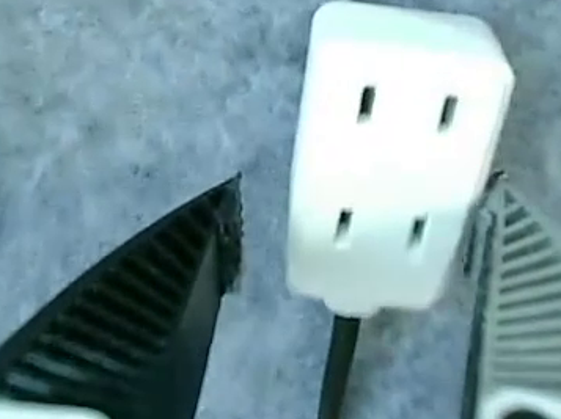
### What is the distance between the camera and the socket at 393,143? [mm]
109 millimeters

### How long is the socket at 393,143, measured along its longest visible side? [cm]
5.3 centimeters

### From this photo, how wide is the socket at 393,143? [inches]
1.2 inches

